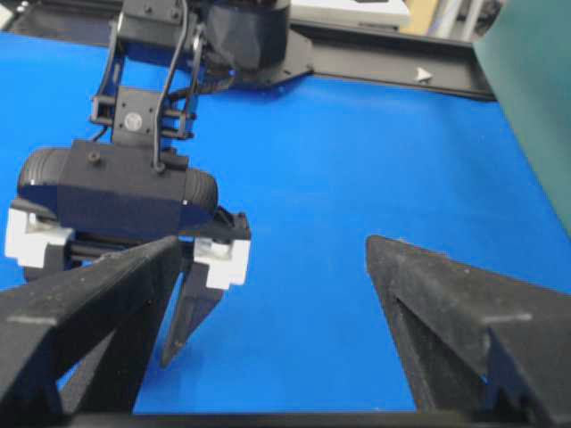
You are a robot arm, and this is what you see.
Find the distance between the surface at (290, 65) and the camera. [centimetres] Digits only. 74.4
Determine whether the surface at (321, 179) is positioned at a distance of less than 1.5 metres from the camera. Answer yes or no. Yes.
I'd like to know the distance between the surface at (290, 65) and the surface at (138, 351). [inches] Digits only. 26.0
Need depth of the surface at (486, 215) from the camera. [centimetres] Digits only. 61.3
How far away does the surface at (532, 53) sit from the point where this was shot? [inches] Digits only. 29.1
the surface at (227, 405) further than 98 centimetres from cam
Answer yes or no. No.
